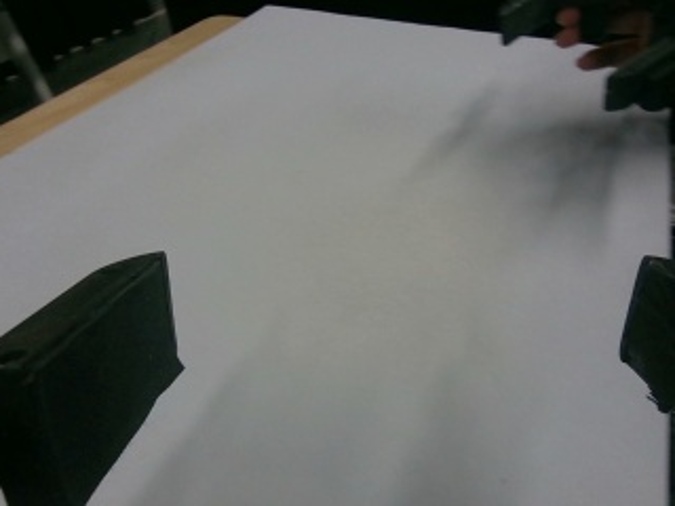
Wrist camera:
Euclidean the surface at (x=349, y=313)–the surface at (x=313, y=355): 3.3 centimetres.
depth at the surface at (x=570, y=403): 21.3 centimetres.
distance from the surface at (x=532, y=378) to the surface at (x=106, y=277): 20.6 centimetres.
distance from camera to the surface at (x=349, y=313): 25.9 centimetres.
